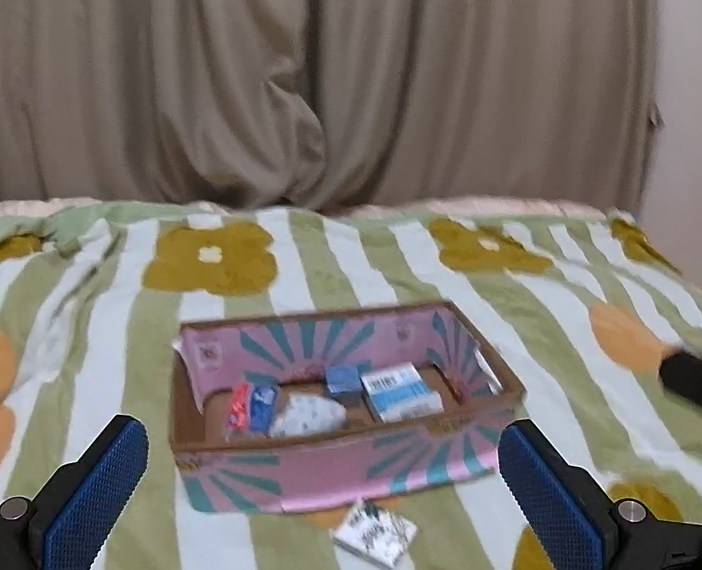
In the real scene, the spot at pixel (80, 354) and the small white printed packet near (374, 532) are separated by 0.476 m, point to point.
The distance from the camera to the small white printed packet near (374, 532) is 0.340 m.
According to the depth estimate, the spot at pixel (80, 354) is 0.521 m from the camera.
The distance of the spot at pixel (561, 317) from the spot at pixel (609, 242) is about 0.549 m.
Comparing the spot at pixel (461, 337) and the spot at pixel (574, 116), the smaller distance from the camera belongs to the spot at pixel (461, 337).
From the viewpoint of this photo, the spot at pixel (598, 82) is 0.994 m away.
